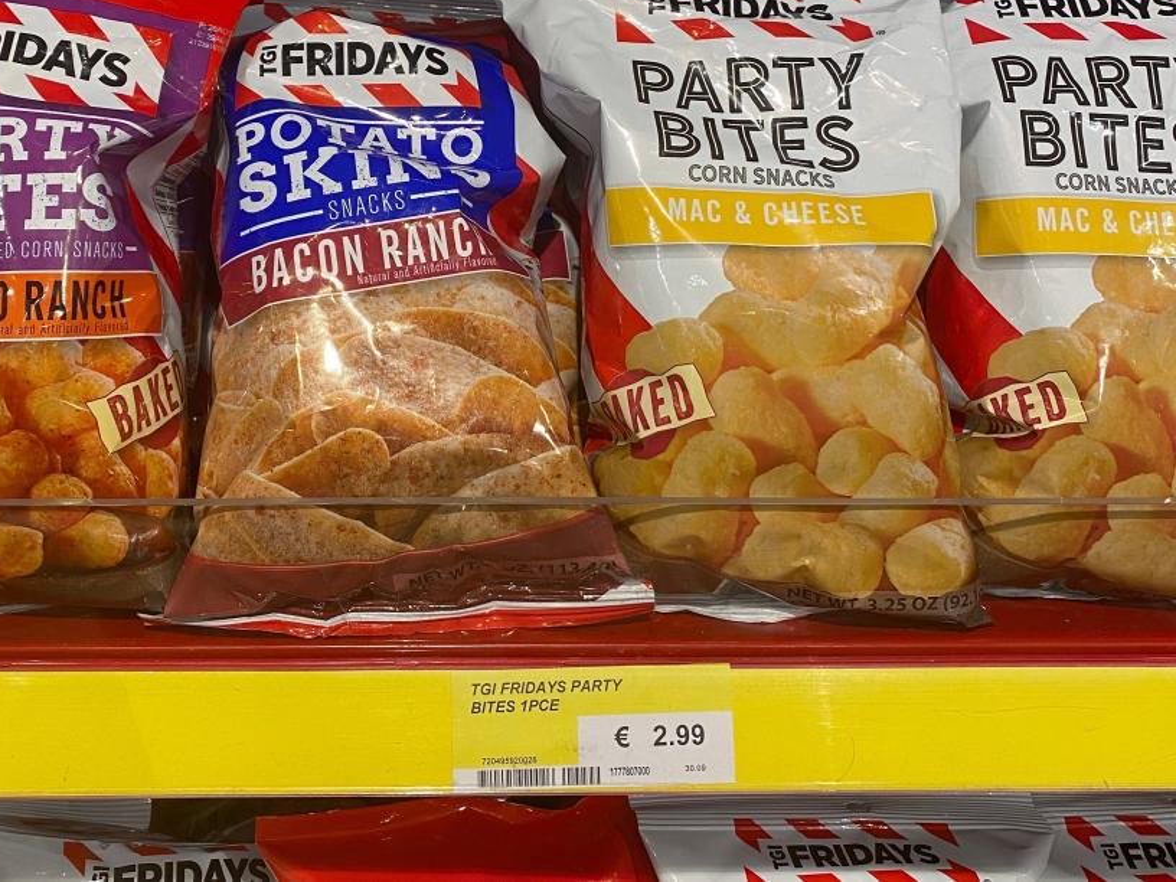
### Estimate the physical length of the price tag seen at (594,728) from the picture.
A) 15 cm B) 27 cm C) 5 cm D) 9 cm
D) 9 cm

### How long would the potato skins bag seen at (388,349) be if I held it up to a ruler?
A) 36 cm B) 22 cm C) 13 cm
B) 22 cm

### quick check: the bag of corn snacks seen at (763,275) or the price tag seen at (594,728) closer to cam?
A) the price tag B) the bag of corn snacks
A) the price tag

